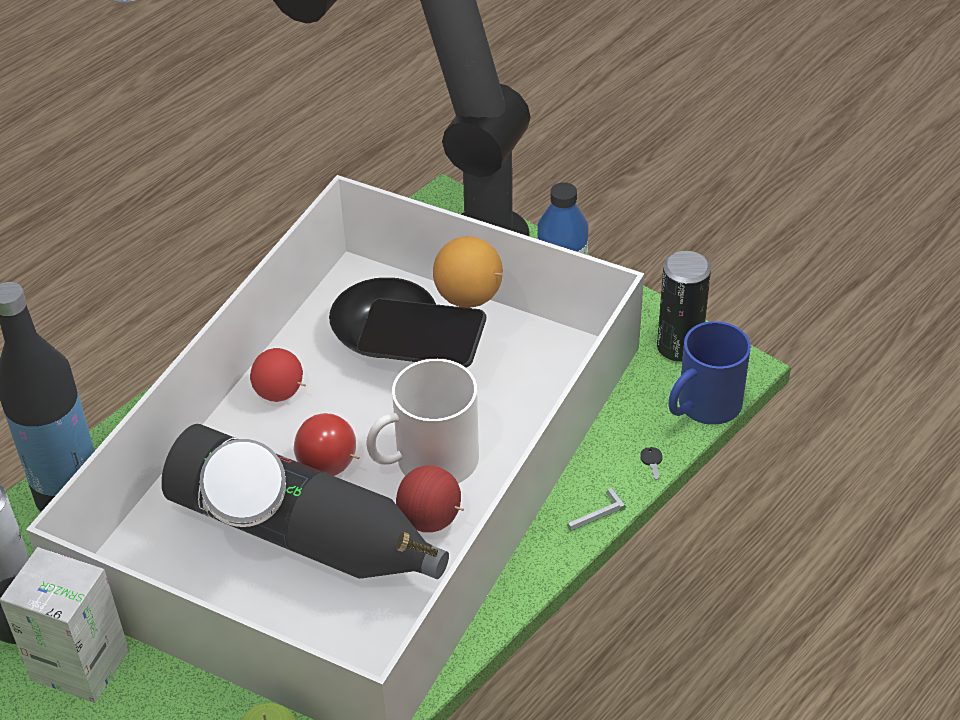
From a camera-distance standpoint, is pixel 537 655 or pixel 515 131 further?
pixel 537 655

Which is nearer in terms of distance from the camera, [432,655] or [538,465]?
[432,655]

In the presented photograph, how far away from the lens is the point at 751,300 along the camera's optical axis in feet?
9.511

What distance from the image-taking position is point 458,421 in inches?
67.47

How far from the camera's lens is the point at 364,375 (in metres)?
1.899

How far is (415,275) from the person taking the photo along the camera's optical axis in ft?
6.612

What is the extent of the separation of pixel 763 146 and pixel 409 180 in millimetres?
695

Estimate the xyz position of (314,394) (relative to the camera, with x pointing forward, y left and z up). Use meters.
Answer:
(1.880, 0.190, -0.040)

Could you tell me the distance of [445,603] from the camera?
156.3 centimetres

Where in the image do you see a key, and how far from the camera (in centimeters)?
(652, 459), 180.1 centimeters

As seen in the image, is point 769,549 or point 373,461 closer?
point 373,461

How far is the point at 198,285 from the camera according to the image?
2954mm

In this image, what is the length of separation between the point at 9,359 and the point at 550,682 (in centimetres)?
104.4

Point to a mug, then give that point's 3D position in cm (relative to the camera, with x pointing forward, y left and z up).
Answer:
[708, 383], at (179.3, -25.0, -2.6)

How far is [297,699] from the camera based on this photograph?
1.572m

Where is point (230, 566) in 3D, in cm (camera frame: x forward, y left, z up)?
(171.2, 26.1, -21.6)

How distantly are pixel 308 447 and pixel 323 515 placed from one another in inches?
4.66

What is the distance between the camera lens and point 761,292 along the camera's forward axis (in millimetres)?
2913

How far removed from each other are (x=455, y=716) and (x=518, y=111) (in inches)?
35.56
